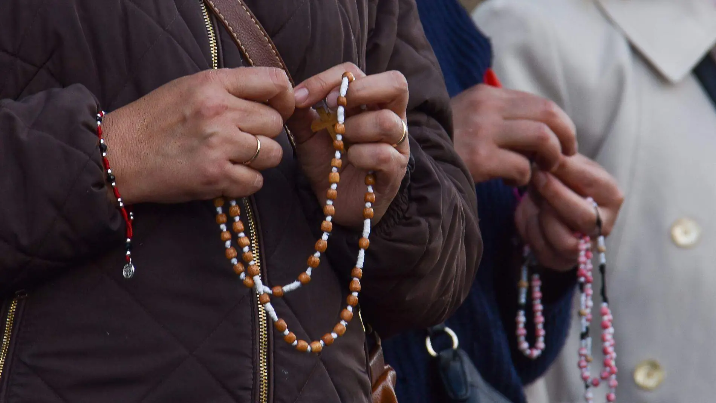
Across, is the pink beaded rosary at (x=583, y=315) bigger than 0.1 m? (yes/no) Answer: no
